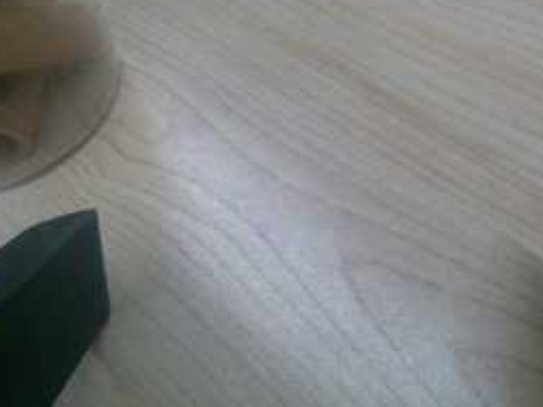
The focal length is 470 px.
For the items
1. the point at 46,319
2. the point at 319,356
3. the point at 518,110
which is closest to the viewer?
the point at 46,319

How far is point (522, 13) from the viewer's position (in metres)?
0.12

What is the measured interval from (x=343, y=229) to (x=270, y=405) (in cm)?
3.5

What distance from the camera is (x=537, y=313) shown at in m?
0.08

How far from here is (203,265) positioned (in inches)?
3.54

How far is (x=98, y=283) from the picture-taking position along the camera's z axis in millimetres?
74

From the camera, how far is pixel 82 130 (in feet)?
0.33

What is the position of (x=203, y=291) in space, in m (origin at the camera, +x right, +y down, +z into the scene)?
(-0.012, 0.016, 0.088)

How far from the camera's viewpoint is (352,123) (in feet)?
0.34

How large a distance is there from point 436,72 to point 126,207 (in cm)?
7.6

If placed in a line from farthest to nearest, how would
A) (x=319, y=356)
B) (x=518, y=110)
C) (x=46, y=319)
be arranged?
(x=518, y=110) > (x=319, y=356) > (x=46, y=319)

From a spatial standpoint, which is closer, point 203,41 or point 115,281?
point 115,281

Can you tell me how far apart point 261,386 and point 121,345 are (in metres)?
0.03

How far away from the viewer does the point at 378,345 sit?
0.08 m

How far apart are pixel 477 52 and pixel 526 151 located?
0.03 meters

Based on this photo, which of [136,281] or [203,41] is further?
[203,41]

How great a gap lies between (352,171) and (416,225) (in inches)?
0.68

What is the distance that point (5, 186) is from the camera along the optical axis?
3.88 inches

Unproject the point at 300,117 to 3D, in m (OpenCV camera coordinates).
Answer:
(0.007, -0.019, 0.104)

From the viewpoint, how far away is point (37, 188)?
3.91 inches

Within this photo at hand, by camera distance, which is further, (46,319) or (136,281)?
(136,281)

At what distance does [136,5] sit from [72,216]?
7.4 cm

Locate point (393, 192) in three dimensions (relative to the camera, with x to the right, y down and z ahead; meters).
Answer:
(0.025, -0.002, 0.095)
